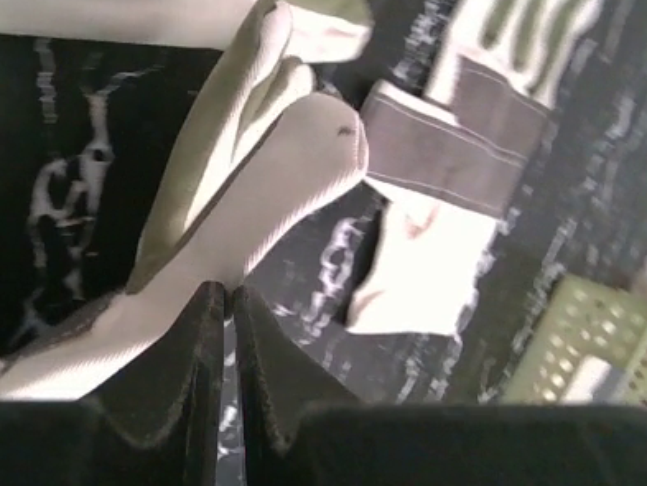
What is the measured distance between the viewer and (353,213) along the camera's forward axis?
1.118ft

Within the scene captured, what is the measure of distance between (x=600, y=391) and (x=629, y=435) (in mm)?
573

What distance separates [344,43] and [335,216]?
0.09 metres

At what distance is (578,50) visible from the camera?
1.515 ft

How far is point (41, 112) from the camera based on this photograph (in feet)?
0.64

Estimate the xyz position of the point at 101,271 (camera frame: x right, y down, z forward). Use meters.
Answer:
(-0.084, 0.011, 0.236)

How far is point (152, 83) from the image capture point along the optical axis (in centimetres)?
22.2

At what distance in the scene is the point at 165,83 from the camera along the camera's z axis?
22.6cm

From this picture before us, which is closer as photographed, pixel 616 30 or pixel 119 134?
pixel 119 134

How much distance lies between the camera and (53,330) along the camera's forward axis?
0.23 metres

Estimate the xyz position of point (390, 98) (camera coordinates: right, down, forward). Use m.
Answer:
(0.032, -0.069, 0.314)

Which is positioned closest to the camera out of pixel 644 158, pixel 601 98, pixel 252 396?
pixel 252 396

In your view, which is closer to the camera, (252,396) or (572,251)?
(252,396)

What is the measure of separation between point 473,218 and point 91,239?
24.0 cm

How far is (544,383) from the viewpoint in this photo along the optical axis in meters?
0.59

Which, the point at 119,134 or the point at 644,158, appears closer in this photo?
the point at 119,134

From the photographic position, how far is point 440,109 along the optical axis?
1.127 feet

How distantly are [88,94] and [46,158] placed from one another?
2.5 cm

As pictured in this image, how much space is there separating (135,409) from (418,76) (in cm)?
29.1

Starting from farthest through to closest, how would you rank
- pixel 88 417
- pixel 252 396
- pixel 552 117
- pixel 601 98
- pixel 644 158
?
pixel 644 158 → pixel 601 98 → pixel 552 117 → pixel 252 396 → pixel 88 417

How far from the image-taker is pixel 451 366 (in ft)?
1.67

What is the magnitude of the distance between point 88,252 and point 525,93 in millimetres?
290

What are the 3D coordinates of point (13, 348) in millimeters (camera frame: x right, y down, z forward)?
(-111, 38, 220)
